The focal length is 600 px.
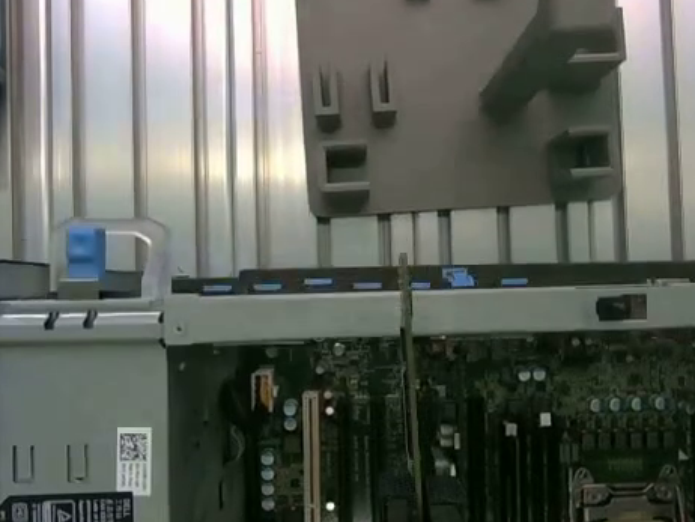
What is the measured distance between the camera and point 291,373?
0.370m

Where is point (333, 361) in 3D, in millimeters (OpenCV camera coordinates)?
(-9, 63, 371)

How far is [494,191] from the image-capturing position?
38.6 cm

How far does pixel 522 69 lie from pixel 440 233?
0.395 feet

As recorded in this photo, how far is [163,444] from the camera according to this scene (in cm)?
22.5

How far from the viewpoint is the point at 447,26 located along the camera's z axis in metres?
0.391

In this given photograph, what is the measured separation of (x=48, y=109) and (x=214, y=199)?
0.408 feet

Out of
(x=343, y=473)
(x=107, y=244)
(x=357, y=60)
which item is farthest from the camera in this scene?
(x=357, y=60)

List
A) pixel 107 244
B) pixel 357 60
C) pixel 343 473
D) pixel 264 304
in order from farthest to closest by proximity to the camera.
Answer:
pixel 357 60
pixel 343 473
pixel 107 244
pixel 264 304

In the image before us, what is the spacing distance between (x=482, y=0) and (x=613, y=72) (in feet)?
0.331

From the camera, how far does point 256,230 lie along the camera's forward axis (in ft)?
1.290

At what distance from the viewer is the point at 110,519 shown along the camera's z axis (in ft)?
0.733

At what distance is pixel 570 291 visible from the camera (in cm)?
22.1

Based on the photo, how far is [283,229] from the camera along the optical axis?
1.289 feet

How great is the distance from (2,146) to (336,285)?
0.236m

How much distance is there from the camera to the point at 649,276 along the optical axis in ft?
1.202

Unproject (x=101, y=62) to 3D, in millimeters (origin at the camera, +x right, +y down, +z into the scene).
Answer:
(-161, -130, 401)

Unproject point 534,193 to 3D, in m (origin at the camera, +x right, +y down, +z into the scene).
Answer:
(0.123, -0.044, 0.386)

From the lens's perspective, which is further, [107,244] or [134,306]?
[107,244]

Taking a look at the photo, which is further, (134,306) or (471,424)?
(471,424)

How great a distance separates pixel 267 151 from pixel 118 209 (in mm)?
104

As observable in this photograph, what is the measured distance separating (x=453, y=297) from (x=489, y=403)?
0.172 metres
